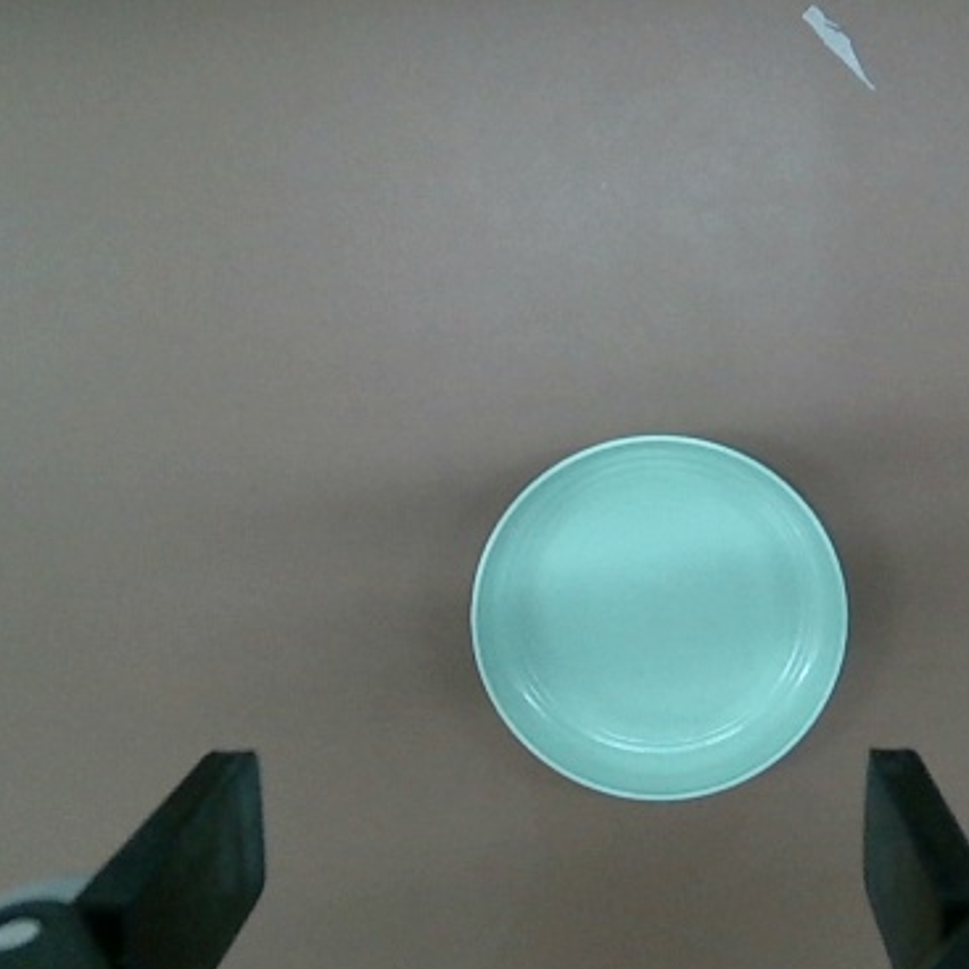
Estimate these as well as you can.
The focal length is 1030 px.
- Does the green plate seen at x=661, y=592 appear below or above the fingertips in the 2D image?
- above
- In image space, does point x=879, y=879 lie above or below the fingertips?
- below
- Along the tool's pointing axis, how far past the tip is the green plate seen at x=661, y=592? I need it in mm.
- 388 millimeters
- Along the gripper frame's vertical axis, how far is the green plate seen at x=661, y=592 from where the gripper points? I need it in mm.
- 84 millimeters down
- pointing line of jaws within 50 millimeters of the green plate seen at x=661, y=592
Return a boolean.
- false
